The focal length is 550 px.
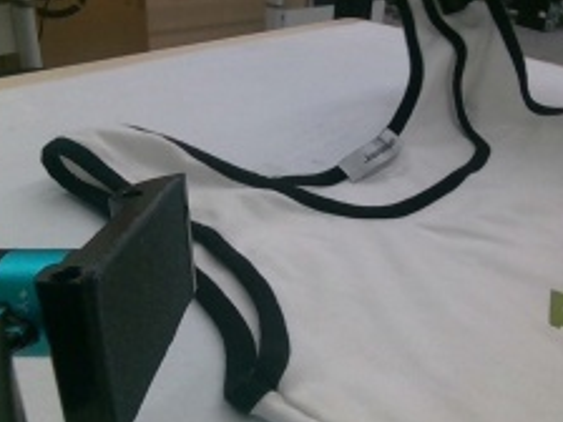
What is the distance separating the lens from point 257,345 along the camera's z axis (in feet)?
0.597

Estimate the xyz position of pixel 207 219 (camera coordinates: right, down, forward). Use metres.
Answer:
(-0.033, 0.004, 0.251)

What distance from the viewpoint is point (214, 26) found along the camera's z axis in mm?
1961

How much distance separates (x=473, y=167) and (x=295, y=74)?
20.8cm

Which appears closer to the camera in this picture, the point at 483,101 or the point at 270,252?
the point at 270,252

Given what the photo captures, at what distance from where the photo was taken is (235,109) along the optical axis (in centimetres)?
38.5

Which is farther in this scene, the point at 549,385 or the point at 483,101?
the point at 483,101

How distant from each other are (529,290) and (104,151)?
19.8 cm

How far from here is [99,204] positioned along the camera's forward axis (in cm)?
25.2

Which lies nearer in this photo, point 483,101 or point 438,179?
point 438,179

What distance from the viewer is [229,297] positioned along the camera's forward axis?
203 mm

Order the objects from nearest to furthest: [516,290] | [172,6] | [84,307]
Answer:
1. [84,307]
2. [516,290]
3. [172,6]

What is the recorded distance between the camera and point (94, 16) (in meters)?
1.700

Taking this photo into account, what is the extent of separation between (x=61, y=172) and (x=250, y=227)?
9.1cm

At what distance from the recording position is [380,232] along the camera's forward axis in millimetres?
250

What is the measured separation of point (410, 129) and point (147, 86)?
0.196 meters

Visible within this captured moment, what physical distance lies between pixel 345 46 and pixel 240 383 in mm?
486

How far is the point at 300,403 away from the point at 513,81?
32.6 cm

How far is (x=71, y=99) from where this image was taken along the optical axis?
0.376 metres

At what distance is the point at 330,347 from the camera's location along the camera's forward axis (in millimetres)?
181

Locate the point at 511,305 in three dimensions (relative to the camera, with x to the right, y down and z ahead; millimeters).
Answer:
(89, 37, 204)

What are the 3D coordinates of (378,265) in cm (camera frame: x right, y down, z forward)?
(4.1, 2.3, 22.6)

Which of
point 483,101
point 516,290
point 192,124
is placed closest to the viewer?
point 516,290
